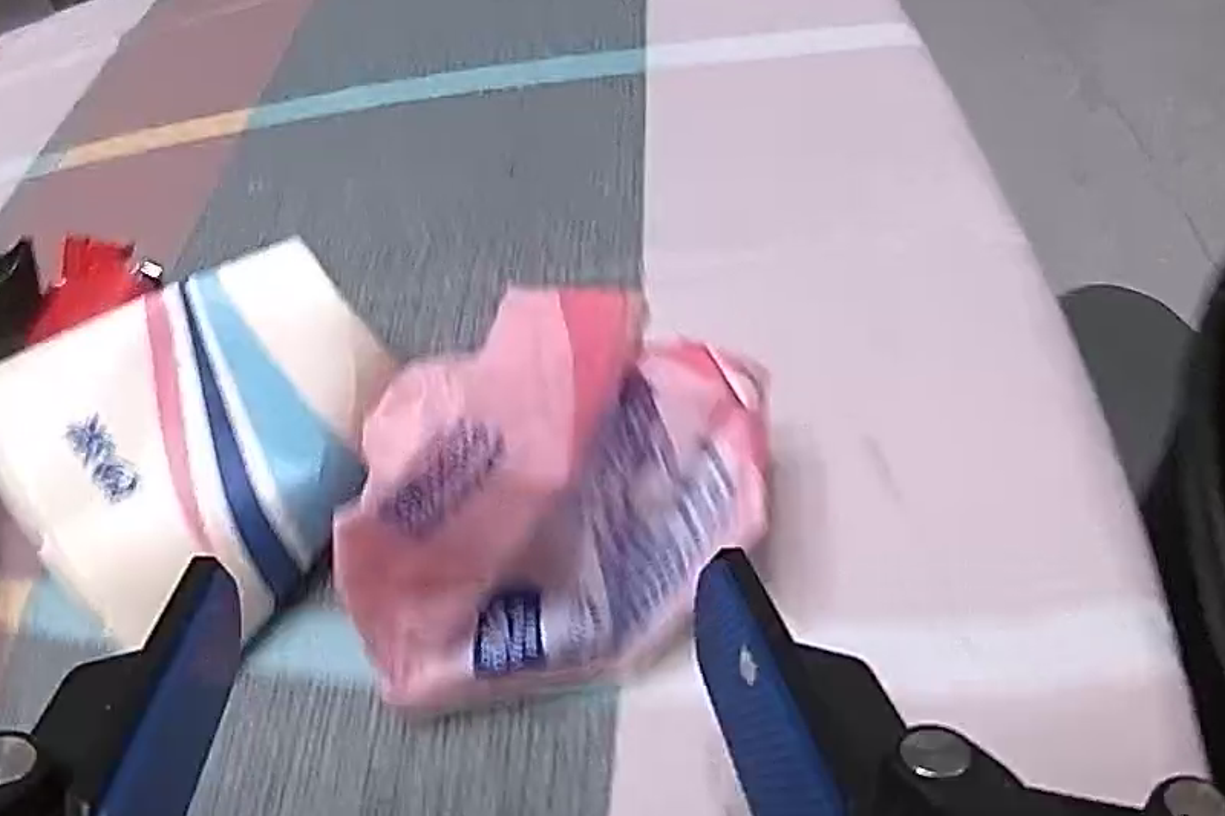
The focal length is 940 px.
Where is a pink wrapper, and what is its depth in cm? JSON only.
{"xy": [552, 519], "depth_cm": 14.6}
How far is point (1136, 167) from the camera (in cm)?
73.4
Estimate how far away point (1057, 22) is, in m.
0.909
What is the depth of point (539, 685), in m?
0.164
